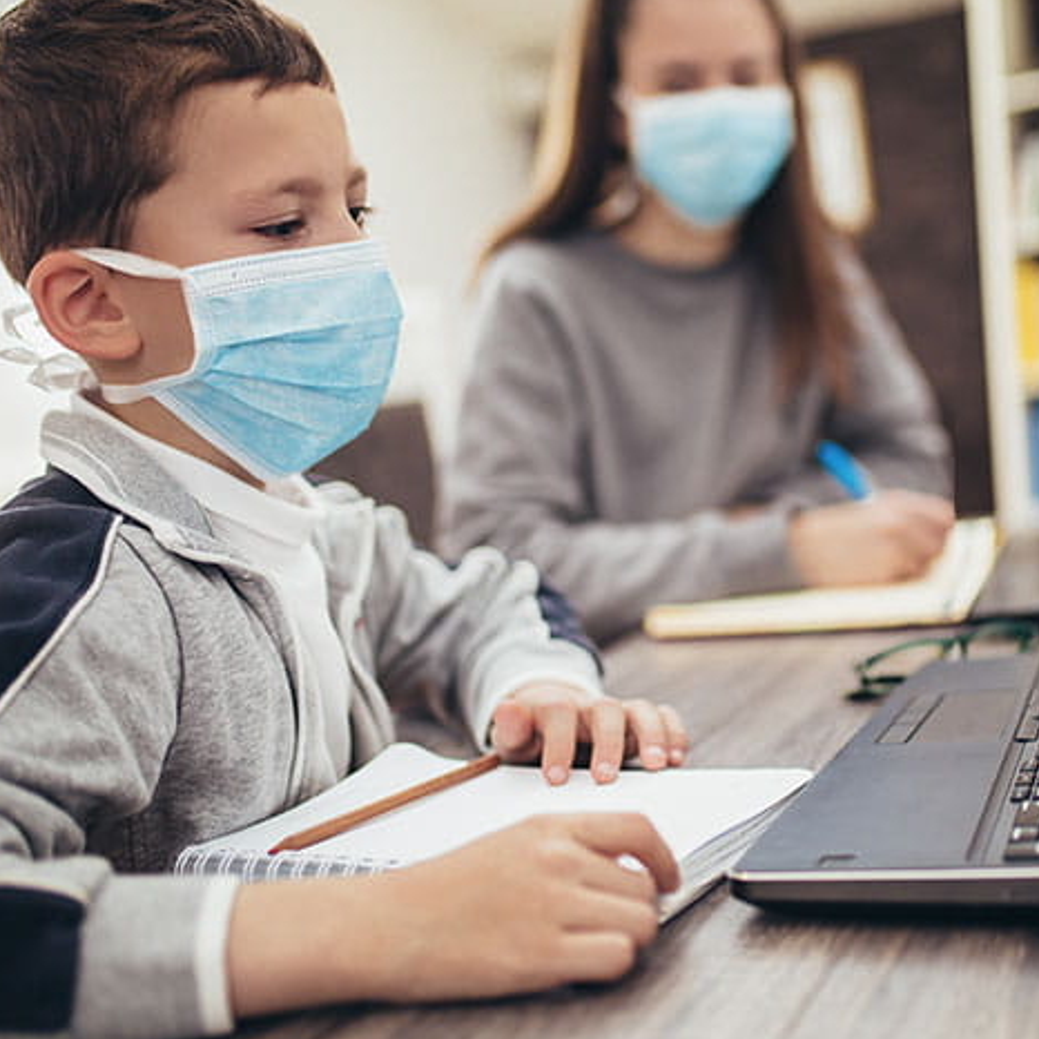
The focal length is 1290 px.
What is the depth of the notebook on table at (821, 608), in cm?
131.4
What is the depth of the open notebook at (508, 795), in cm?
68.9
